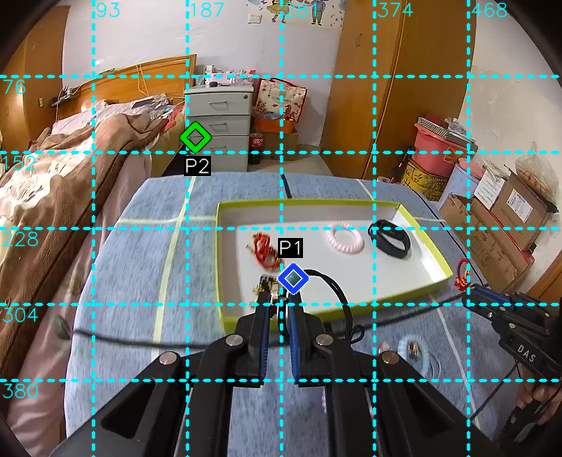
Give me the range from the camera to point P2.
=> roughly 113.0 cm
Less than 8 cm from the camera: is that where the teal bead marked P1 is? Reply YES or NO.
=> NO
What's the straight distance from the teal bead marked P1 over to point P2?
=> roughly 130.0 cm
